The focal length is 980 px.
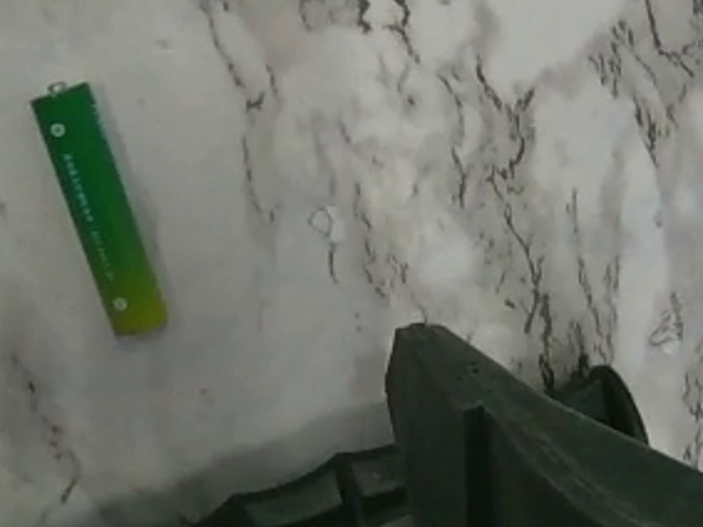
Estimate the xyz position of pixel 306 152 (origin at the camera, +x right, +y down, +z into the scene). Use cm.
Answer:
(-0.8, -1.9, 17.2)

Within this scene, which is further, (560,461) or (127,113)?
(127,113)

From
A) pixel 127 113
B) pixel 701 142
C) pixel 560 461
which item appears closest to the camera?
pixel 560 461

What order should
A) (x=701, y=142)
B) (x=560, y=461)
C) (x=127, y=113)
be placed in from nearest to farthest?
(x=560, y=461)
(x=127, y=113)
(x=701, y=142)

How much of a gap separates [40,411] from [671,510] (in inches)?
4.84

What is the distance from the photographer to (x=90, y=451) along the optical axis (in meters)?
0.177

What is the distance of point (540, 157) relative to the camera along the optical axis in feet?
0.592

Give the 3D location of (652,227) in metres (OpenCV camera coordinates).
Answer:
(0.055, -0.007, 0.188)

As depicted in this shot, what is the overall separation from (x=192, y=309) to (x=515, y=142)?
65 millimetres

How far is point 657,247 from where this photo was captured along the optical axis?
7.46 inches

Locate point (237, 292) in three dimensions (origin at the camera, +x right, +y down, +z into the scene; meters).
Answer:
(-0.021, 0.005, 0.175)

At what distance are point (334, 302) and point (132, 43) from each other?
5.8 cm

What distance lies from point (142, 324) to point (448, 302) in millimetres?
56

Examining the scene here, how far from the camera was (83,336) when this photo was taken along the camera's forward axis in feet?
0.562

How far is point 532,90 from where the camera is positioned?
0.177 m

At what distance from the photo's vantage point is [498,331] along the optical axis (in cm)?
18.7

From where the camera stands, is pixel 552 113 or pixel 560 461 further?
pixel 552 113

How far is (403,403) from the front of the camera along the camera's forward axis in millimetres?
143

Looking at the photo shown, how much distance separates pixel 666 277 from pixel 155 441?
100mm

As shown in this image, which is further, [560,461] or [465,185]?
[465,185]

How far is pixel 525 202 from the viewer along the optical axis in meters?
0.182

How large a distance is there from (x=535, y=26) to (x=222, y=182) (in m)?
0.061

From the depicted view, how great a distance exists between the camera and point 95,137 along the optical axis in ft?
0.517
